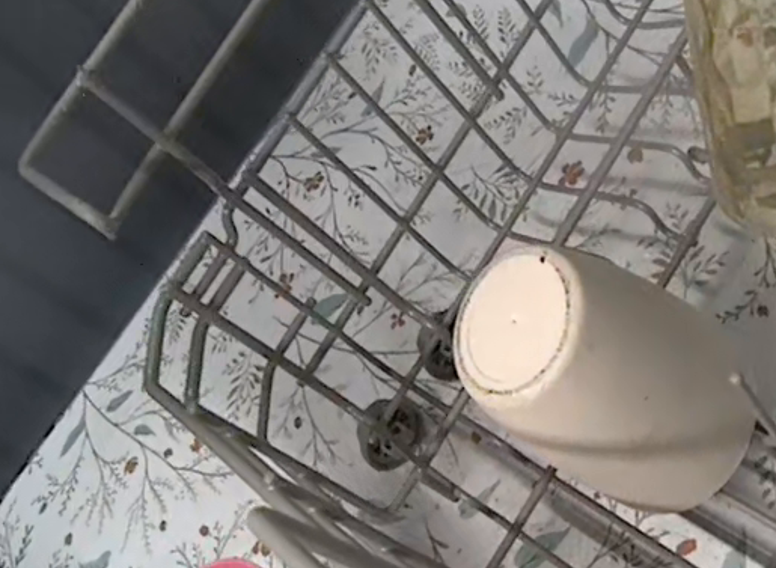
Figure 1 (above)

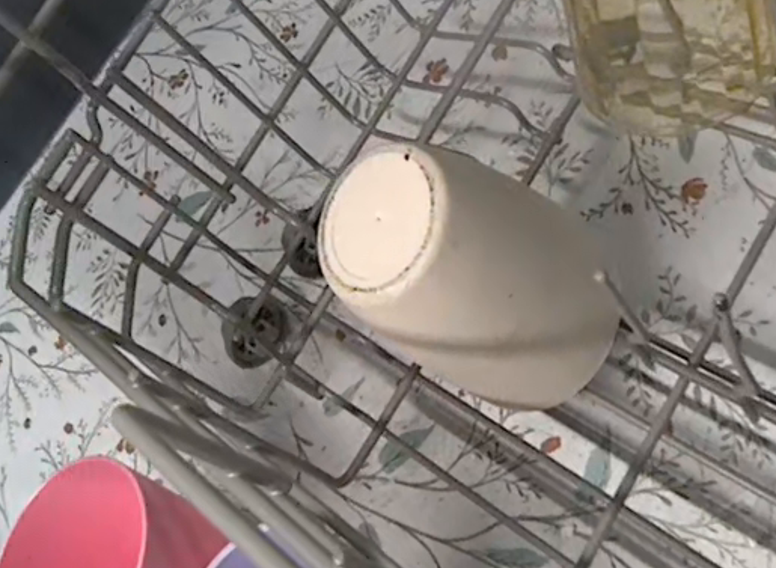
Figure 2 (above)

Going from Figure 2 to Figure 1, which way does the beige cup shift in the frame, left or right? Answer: right
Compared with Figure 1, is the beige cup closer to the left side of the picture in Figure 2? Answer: yes
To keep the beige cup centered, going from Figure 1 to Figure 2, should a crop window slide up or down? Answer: up
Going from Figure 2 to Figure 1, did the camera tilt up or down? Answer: up
